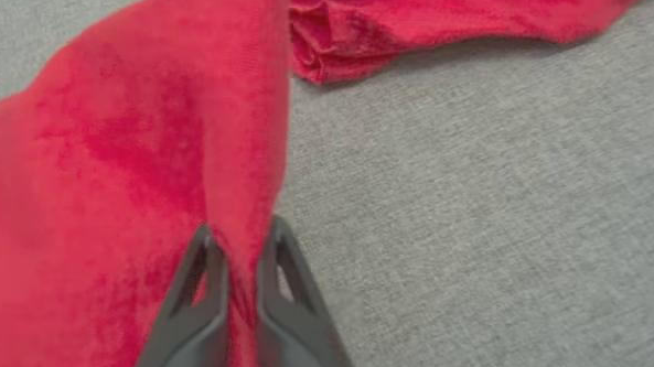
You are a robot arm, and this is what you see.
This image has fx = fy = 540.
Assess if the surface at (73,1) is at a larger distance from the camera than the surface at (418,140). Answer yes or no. Yes
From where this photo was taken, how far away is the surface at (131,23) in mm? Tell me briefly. The depth is 112 mm.
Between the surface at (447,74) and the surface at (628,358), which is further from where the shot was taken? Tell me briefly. Probably the surface at (447,74).
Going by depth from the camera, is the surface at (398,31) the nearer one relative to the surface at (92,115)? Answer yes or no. No
